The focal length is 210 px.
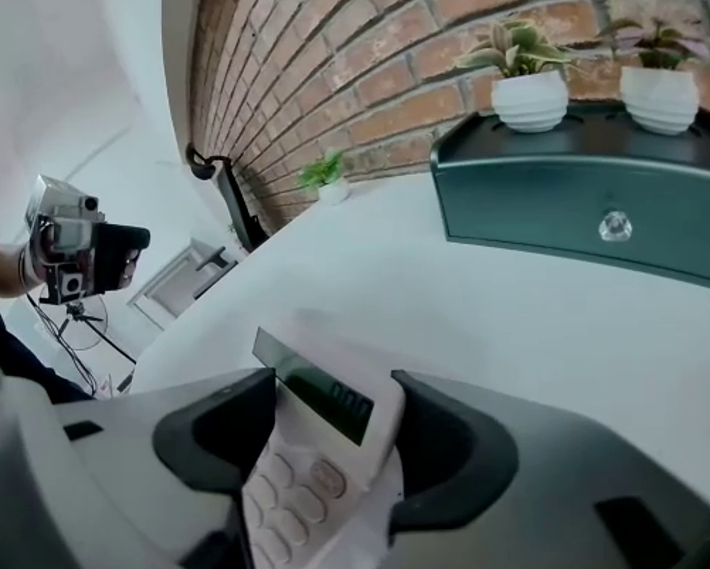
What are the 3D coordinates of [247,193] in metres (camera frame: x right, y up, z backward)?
(-0.696, 0.588, -1.211)

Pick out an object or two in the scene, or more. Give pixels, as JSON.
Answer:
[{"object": "dark green box", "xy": [608, 210]}, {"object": "white calculator", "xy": [316, 459]}]

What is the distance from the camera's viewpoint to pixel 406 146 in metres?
0.336

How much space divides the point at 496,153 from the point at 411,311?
0.415 feet

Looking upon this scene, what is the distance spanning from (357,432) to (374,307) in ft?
0.337

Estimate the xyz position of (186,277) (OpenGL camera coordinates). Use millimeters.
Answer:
(-1591, 43, -1676)

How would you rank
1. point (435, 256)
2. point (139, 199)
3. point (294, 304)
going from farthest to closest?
1. point (139, 199)
2. point (294, 304)
3. point (435, 256)

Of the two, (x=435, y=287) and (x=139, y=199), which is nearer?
(x=435, y=287)

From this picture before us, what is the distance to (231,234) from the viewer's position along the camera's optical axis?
183.7cm

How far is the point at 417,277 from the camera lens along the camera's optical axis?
0.591ft

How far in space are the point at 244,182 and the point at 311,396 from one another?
53.75 inches

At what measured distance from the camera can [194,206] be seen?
1.584 meters

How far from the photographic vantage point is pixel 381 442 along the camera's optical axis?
8.2 cm

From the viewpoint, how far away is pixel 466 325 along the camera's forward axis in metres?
0.132

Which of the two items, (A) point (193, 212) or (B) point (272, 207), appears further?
(A) point (193, 212)

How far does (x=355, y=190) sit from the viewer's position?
0.435 m

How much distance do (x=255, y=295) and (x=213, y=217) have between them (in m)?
1.965

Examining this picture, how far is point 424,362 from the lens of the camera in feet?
0.420
